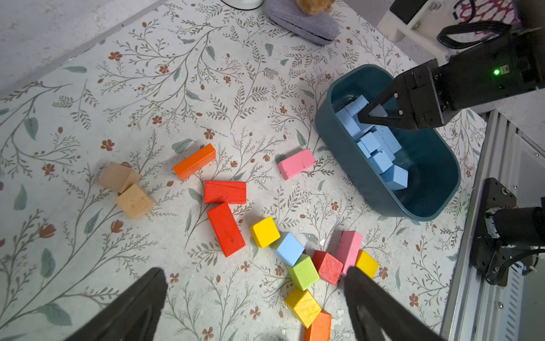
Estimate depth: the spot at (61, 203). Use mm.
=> 233 mm
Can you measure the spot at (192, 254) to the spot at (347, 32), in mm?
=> 561 mm
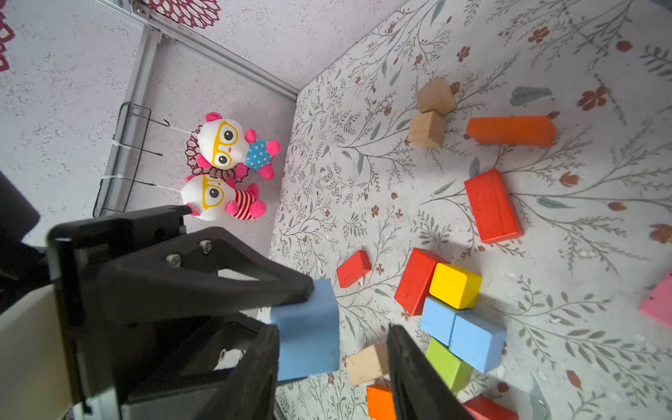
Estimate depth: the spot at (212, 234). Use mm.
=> 133 mm
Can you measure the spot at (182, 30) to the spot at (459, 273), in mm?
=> 753 mm
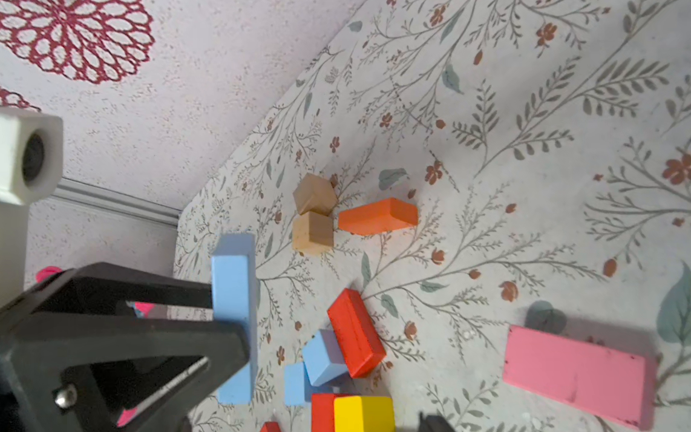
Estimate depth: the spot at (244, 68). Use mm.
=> 559 mm
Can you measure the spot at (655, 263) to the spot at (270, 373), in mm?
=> 341 mm
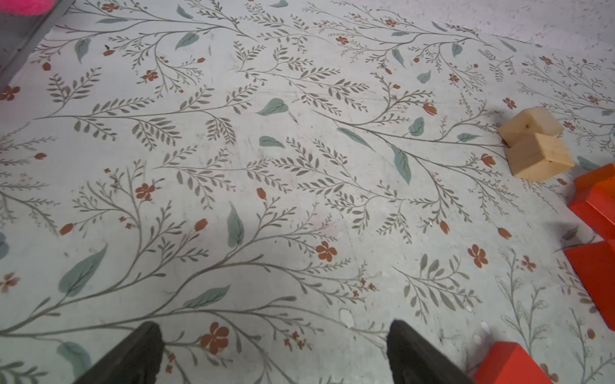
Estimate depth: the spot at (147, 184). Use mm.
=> 158 mm
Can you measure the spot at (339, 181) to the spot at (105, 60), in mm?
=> 226 mm
